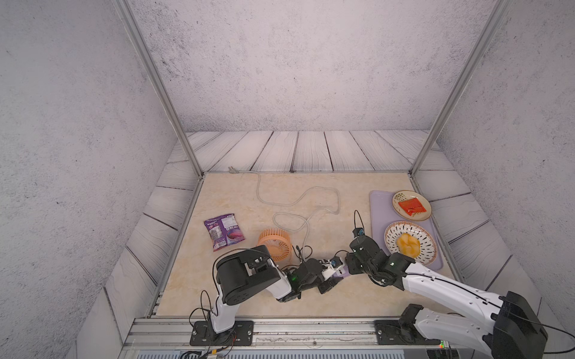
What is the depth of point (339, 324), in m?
0.776
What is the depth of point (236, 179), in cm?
121.6
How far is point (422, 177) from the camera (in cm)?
121.5
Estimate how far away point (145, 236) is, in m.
0.820
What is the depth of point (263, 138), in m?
1.106
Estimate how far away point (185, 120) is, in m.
1.030
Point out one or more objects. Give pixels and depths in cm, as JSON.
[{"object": "grey power strip cord", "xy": [284, 219], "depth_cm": 104.5}, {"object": "plate with red food", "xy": [411, 205], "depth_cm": 105.9}, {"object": "purple snack bag", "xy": [225, 230], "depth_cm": 97.4}, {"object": "red food piece", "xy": [412, 206], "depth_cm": 105.9}]
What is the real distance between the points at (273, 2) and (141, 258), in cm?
97.2
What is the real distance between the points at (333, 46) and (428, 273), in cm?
78.6
